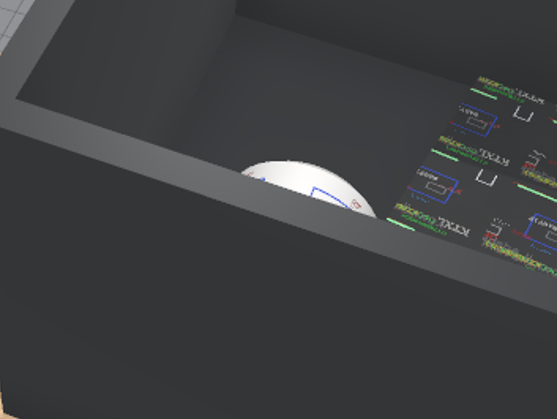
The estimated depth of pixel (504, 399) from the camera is 48.9 centimeters.
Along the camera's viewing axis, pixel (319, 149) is 75.1 centimeters out.
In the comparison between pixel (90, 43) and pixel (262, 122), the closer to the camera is pixel (90, 43).
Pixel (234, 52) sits 78.7 centimeters from the camera.
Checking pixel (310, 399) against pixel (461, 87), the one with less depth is pixel (310, 399).
